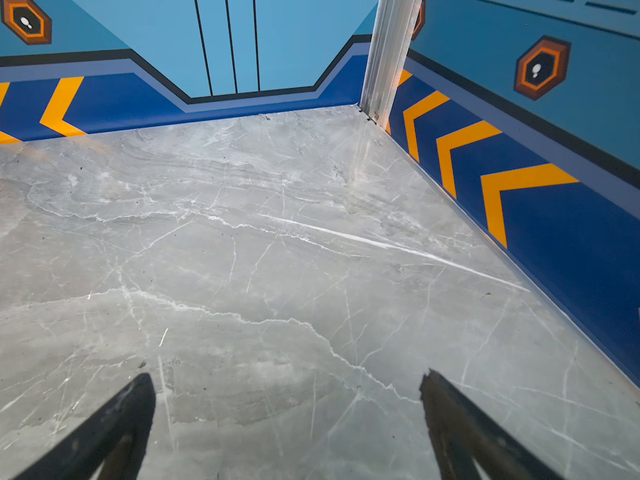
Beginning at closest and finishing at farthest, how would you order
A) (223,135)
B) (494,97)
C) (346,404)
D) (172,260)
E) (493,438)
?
(493,438), (346,404), (172,260), (494,97), (223,135)

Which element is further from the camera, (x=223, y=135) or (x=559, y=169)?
(x=223, y=135)

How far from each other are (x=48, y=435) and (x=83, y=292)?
89 millimetres

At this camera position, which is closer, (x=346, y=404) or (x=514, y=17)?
(x=346, y=404)

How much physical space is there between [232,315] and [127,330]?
0.072m

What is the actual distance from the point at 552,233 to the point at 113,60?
53.0 centimetres

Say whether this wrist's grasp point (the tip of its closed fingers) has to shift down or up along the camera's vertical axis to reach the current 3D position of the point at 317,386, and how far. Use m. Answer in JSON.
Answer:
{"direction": "down", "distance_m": 0.036}

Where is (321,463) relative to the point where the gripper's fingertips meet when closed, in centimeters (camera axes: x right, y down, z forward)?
(1.2, 6.3, 5.1)

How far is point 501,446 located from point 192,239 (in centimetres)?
23.0

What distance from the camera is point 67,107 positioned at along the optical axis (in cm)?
32.5

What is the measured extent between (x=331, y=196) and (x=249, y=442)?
0.683 feet

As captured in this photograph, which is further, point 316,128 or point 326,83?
point 326,83

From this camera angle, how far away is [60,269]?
0.196 meters

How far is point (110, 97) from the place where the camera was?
13.29 inches

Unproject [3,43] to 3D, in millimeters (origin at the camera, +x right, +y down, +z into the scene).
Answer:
(-367, -213, 265)

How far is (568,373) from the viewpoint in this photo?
0.196m

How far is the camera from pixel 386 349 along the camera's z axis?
0.190 meters

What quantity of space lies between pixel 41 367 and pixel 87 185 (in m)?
0.185

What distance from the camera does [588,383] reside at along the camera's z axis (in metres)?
0.193

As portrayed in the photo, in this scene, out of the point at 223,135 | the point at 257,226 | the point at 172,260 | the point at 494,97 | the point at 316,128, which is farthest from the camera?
the point at 316,128

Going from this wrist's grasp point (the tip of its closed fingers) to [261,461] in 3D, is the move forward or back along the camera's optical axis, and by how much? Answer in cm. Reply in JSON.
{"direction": "forward", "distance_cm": 4.8}

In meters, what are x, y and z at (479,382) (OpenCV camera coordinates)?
(0.098, 0.083, 0.184)

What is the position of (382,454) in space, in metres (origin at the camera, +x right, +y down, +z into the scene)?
(0.033, 0.108, 0.153)

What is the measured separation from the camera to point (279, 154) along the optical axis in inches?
12.87

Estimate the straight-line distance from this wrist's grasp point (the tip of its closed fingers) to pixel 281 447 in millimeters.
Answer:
79

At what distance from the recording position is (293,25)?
37.0 centimetres

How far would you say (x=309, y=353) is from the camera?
0.594ft
